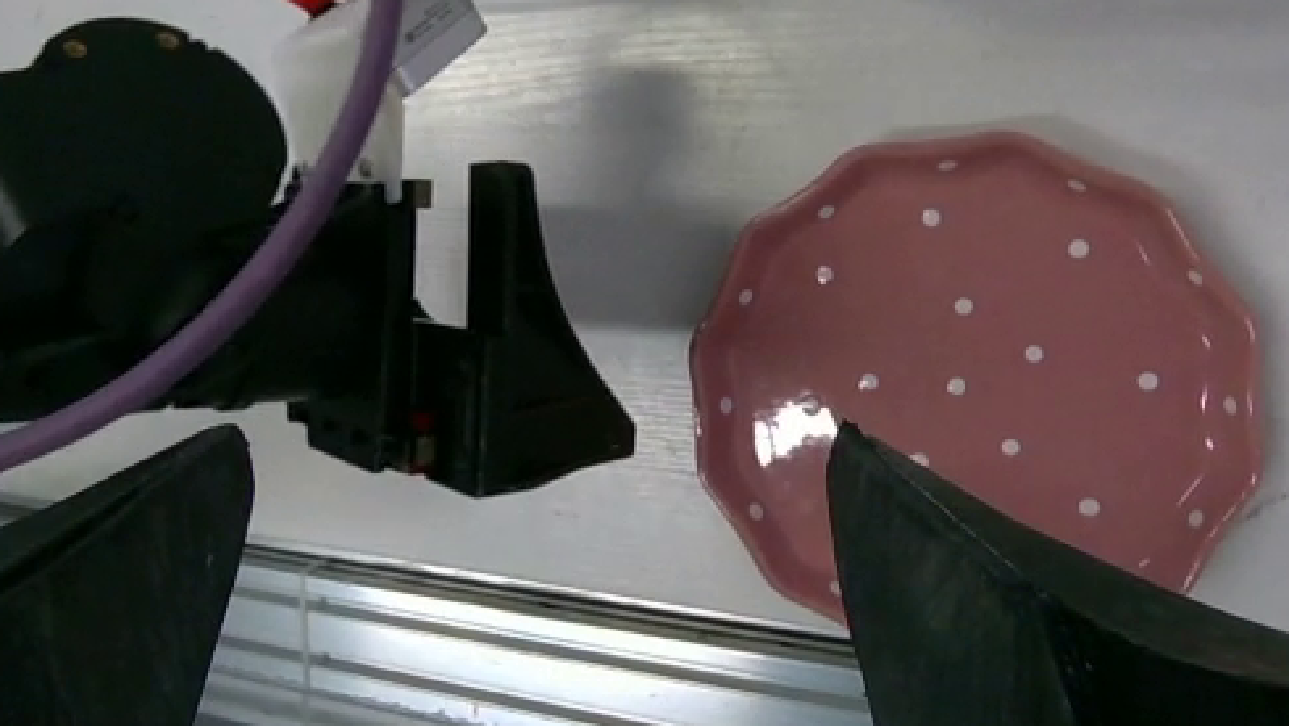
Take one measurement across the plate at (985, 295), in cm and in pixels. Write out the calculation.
Actual span ~ 19.4 cm
Edges: (694, 398), (1258, 346)
Apparent span = sqrt((1258 - 694)**2 + (398 - 346)**2) = 566 px
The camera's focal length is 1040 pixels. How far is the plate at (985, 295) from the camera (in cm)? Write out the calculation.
Depth = focal length * actual span / apparent span = 1040 * 19.4 / 566 = 35.6 cm
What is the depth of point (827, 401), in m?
0.404
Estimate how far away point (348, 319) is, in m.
0.304
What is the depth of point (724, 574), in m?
0.437
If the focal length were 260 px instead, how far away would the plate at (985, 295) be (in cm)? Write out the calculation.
Depth = focal length * actual span / apparent span = 260 * 19.4 / 566 = 8.9 cm
